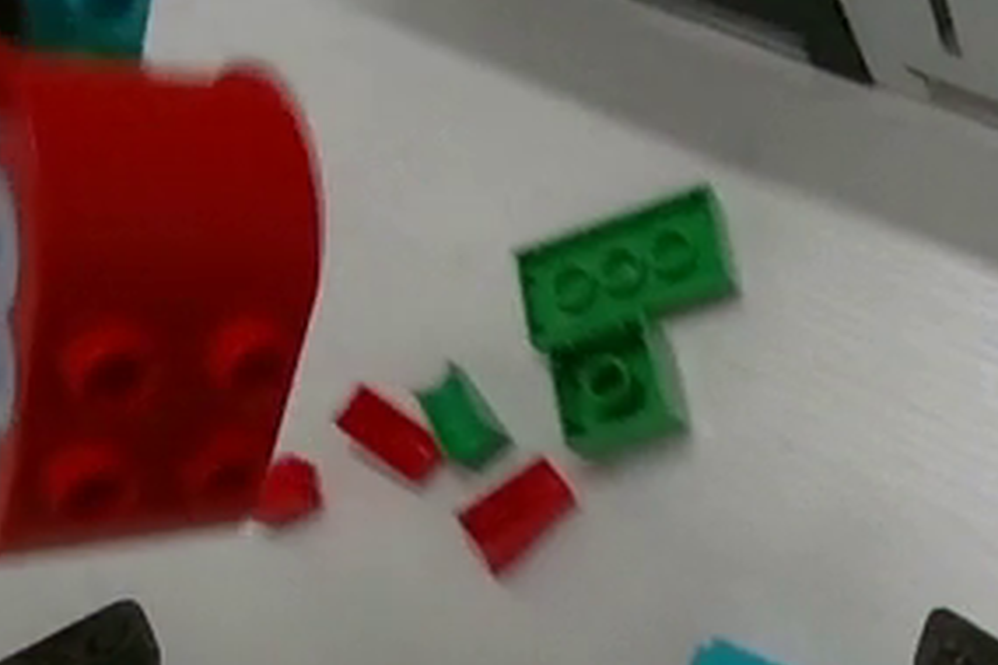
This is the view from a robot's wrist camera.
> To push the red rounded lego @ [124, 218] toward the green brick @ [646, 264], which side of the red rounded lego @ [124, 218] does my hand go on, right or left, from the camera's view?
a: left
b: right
a
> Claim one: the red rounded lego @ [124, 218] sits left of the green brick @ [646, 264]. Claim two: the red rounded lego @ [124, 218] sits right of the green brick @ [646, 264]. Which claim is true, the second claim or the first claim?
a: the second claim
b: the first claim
b
